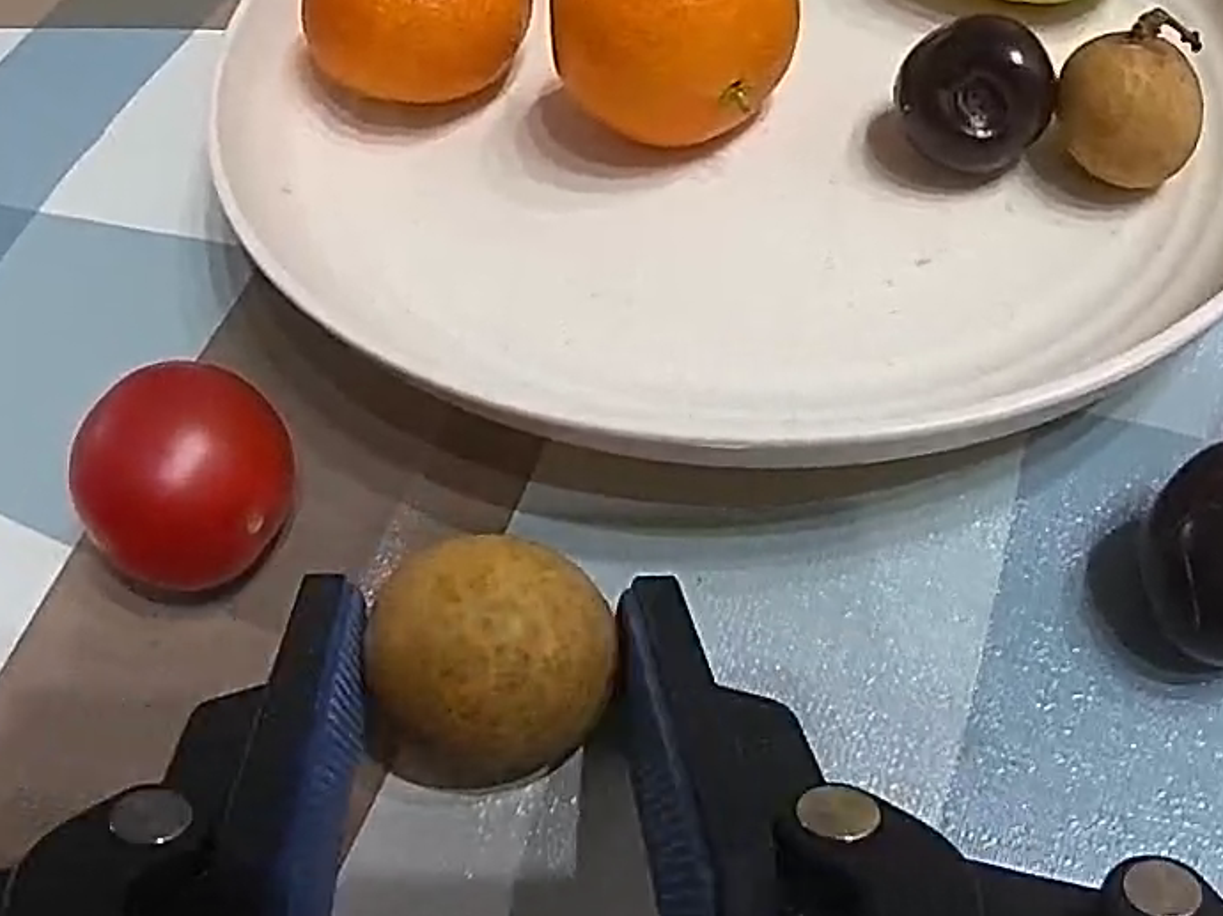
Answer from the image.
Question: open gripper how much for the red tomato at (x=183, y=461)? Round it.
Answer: 3 cm

